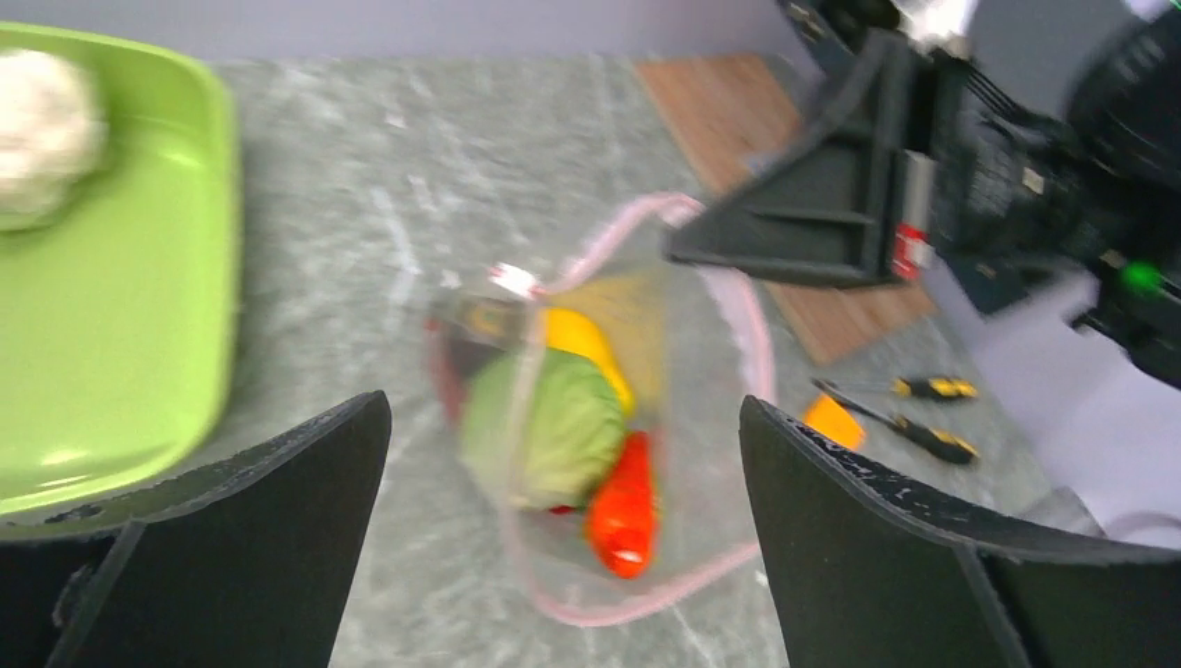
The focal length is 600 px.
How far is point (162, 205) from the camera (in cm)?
49.4
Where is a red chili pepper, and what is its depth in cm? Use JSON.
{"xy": [621, 514], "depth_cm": 29.8}
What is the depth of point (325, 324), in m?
0.501
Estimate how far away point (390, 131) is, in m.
0.607
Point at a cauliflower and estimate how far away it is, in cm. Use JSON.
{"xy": [50, 118], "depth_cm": 42.2}
